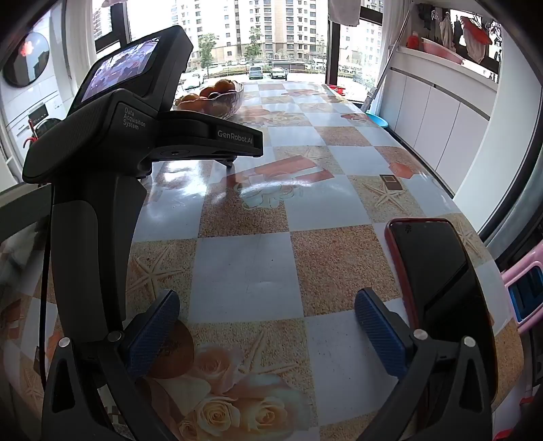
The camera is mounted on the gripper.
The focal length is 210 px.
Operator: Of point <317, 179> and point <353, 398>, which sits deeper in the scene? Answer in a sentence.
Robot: Seen from the camera, of point <317, 179> and point <353, 398> the further one is point <317, 179>.
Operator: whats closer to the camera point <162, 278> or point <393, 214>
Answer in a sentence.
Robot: Between point <162, 278> and point <393, 214>, the one more in the foreground is point <162, 278>.
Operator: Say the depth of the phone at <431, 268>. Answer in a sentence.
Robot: The phone at <431, 268> lies at roughly 0.109m from the camera.
